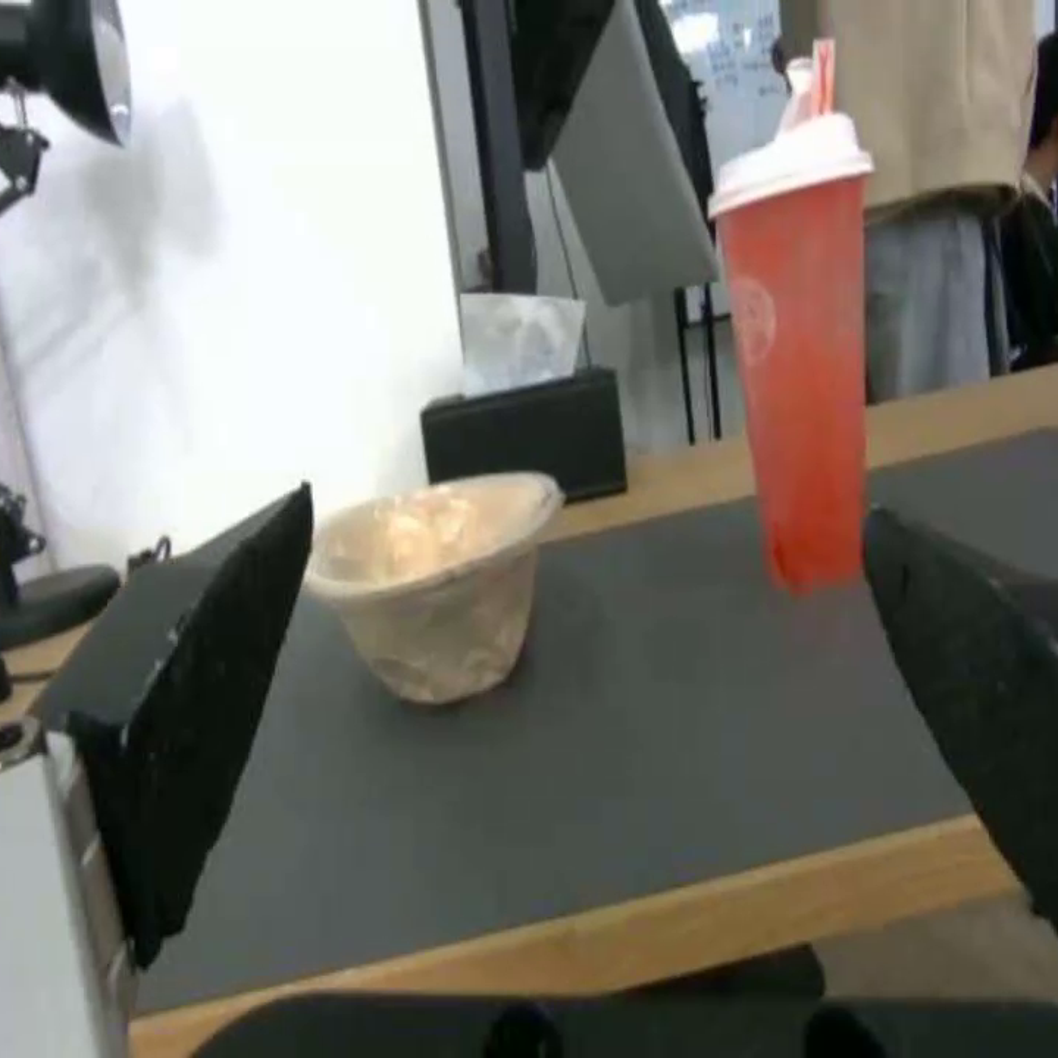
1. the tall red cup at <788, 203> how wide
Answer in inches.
2.6 in
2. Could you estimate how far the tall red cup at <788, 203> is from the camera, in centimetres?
36.5 cm
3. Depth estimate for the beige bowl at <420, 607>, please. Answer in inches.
13.0 in
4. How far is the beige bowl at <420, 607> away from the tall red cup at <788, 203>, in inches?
9.5 in
